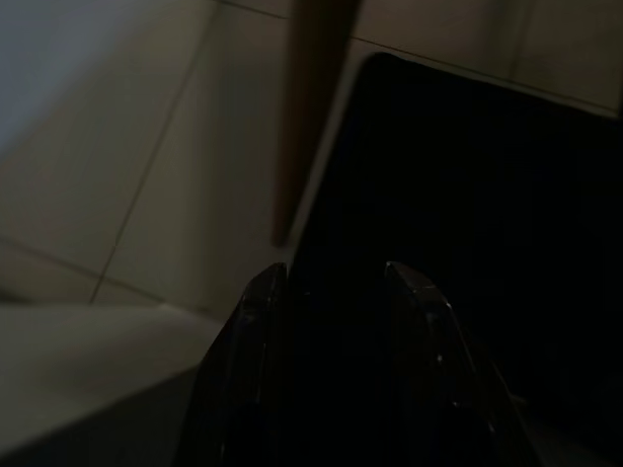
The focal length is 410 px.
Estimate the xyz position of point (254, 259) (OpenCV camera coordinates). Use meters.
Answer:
(-0.103, 0.048, 0.748)

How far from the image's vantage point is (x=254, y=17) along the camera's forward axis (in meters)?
0.85

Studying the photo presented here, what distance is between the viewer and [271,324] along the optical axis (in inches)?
3.15

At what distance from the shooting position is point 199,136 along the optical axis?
0.81 m

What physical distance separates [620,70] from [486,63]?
0.26 m

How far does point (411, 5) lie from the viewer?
0.84 m

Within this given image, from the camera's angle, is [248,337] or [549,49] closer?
[248,337]

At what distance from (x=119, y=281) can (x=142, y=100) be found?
0.36m

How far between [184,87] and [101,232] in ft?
1.08

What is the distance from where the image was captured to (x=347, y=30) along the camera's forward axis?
30.2cm

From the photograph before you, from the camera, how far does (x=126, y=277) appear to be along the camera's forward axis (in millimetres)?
759

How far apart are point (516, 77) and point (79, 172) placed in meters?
0.88

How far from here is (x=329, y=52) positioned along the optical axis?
1.029 ft

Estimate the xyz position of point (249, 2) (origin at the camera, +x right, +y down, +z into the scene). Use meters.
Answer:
(-0.130, -0.486, 0.859)

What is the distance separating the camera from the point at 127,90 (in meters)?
0.83

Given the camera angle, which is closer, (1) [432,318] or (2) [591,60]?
(1) [432,318]

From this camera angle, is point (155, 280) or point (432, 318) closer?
point (432, 318)

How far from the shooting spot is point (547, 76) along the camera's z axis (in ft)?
2.60

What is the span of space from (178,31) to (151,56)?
0.255ft

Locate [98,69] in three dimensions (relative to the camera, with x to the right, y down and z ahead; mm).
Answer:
(-438, -338, 843)

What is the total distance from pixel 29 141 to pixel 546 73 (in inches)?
40.49
